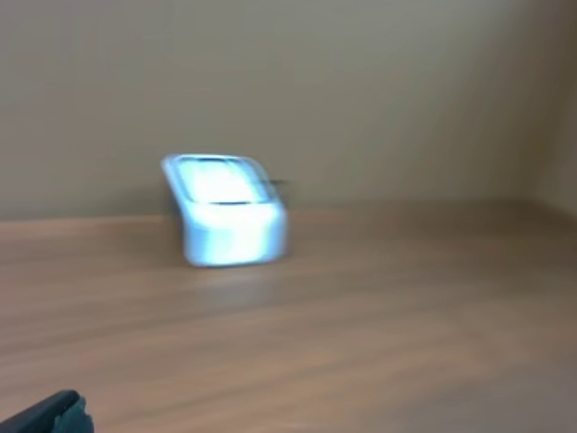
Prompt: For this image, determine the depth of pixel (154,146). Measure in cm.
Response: 63.6

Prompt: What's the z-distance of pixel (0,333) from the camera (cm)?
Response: 40.4

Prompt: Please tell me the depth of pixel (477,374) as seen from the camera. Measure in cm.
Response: 44.2

